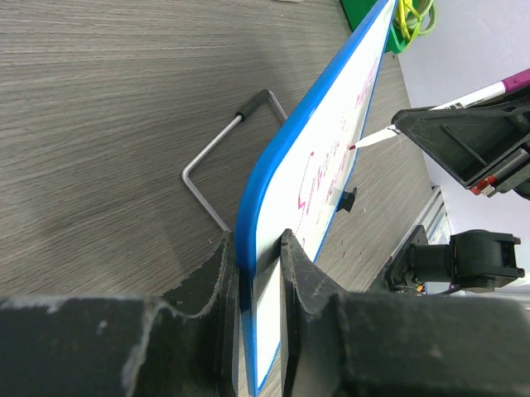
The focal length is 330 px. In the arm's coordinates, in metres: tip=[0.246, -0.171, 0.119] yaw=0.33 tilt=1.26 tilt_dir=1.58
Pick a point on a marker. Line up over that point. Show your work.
Marker: pixel (516, 82)
Where the gripper would land: (148, 254)
Gap right in the picture ≈ 0.194 m
Gap up in the picture ≈ 0.133 m
Picture right, in the arm's axes = (cos(yaw), sin(yaw)) = (cos(0.33), sin(0.33)) = (0.946, 0.324)
Picture up, in the arm's axes = (-sin(yaw), cos(yaw)) = (-0.324, 0.946)
Move = gap right × picture right + gap up × picture up = 0.194 × (0.946, 0.324) + 0.133 × (-0.324, 0.946) = (0.140, 0.189) m
New position = tip + move = (0.246, -0.171) + (0.140, 0.189) = (0.386, 0.018) m
Distance to move = √(0.140² + 0.189²) = 0.235 m
Lined up already (within 0.02 m)? 0.235 ≥ 0.02, so no
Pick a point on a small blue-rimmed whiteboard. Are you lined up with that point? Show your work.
Small blue-rimmed whiteboard: pixel (301, 174)
Where the gripper would land: (148, 254)
Gap right in the picture ≈ 0.001 m
Gap up in the picture ≈ 0.026 m
Picture right, in the arm's axes = (cos(yaw), sin(yaw)) = (cos(0.33), sin(0.33)) = (0.946, 0.324)
Picture up, in the arm's axes = (-sin(yaw), cos(yaw)) = (-0.324, 0.946)
Move = gap right × picture right + gap up × picture up = 0.001 × (0.946, 0.324) + 0.026 × (-0.324, 0.946) = (-0.007, 0.025) m
New position = tip + move = (0.246, -0.171) + (-0.007, 0.025) = (0.239, -0.146) m
Distance to move = √((-0.007)² + 0.025²) = 0.026 m
Lined up (within 0.02 m)? 0.026 ≥ 0.02, so no
